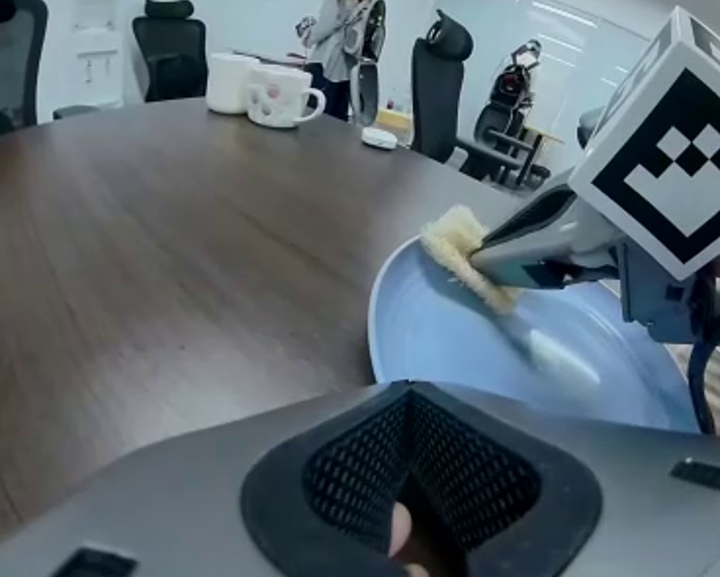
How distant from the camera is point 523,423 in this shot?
0.245ft

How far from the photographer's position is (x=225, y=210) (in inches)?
9.75

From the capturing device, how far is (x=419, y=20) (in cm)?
349.4

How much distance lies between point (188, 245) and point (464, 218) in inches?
8.27

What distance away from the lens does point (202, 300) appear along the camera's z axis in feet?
0.583

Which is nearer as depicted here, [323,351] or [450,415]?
[450,415]

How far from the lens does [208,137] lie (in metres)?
0.354

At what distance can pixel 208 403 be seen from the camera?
0.136m

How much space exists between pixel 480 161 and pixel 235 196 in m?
0.930

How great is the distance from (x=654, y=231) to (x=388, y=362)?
0.444 ft

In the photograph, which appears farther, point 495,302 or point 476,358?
point 495,302

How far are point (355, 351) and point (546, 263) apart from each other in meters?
0.122

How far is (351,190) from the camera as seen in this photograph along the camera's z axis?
0.325 meters

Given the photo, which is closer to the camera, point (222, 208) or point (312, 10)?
point (222, 208)

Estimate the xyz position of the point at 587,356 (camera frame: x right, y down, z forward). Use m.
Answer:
(0.172, 0.059, 0.189)

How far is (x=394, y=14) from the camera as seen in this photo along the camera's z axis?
10.198 ft

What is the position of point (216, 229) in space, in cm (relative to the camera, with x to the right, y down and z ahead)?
(-11.5, -4.4, 22.7)

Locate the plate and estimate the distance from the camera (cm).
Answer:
(454, 319), 19.3 cm
